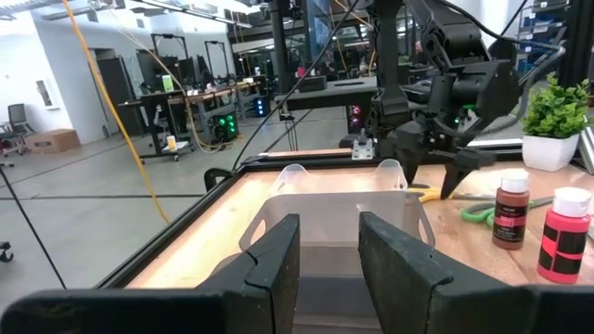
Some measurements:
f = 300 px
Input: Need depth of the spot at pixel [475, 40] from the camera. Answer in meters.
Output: 0.435 m from the camera.
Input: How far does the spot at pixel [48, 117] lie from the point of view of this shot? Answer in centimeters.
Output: Close to 510.1 cm.
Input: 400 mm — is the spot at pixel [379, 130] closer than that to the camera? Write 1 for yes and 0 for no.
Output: 0
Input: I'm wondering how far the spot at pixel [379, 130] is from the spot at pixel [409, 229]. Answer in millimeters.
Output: It's about 384 mm.
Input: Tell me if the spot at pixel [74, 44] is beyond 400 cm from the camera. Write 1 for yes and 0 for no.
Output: 1
